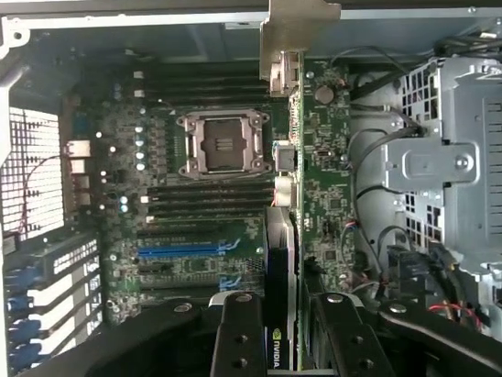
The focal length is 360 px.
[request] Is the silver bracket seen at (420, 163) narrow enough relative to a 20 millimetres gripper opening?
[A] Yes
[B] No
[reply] [B] No
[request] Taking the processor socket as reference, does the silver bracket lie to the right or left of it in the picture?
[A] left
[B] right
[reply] [B] right
